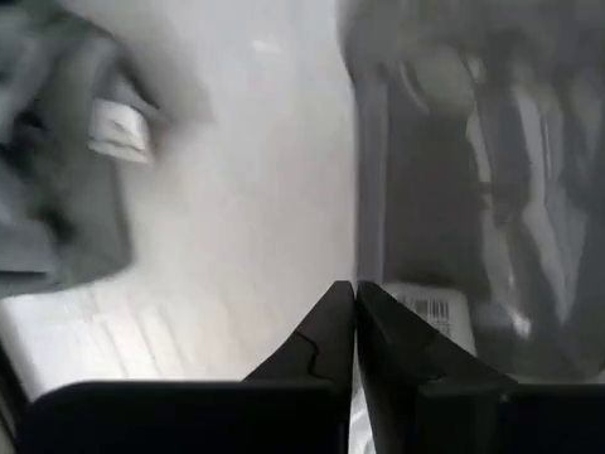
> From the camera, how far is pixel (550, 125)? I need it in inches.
Its depth is about 7.2 inches.
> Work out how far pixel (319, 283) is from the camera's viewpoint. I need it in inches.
I'd say 9.4 inches.
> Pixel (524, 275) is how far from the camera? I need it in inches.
That's 7.9 inches.
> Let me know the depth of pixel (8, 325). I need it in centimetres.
That's 32.4 centimetres.
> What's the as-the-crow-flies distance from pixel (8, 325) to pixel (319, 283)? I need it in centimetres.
Around 25.8 centimetres.
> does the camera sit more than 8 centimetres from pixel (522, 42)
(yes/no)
Yes
